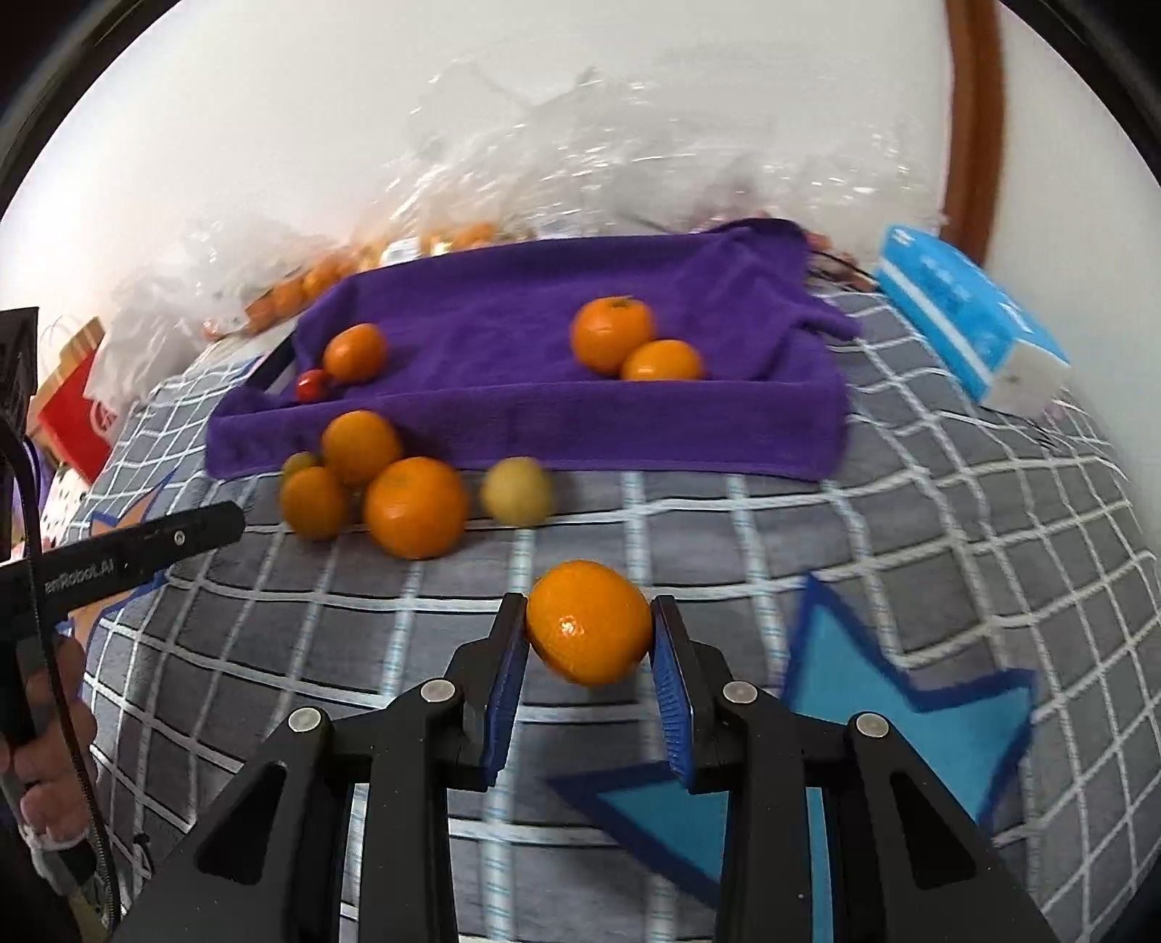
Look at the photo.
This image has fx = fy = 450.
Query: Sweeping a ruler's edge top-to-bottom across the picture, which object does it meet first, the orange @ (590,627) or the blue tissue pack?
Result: the blue tissue pack
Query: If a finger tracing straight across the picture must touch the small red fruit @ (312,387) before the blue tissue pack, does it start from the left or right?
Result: left
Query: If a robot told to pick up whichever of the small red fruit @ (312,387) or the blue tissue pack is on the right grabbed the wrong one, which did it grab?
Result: the small red fruit
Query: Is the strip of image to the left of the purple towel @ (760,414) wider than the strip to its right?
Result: yes
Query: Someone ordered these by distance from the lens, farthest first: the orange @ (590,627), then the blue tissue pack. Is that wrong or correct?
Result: wrong
